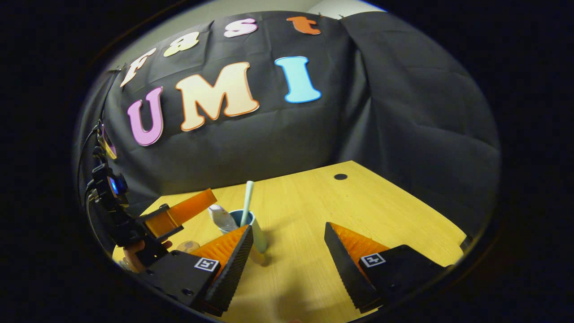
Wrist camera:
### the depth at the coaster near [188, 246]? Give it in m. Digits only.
0.255

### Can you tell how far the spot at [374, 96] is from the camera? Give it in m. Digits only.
0.602

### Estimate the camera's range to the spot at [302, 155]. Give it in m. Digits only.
0.674

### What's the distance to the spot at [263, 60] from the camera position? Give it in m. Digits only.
0.486

